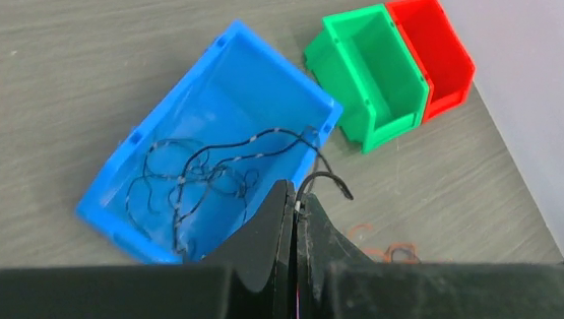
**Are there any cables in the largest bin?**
Yes, there are.

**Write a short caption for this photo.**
A robot gripper above bins and cables

**How far from the camera would you say the blue bin at <208, 132> is (centimeters)? Digits only.**
52.7

**What's the distance from my viewpoint to the spot at pixel <430, 71> (centimeters)? Digits only.**
71.6

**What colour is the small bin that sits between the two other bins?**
The small bin in the middle is green.

**Measure how far the spot at pixel <211, 2> and the blue bin at <208, 132> are from each other. Use centimeters. Digits only.**
18.8

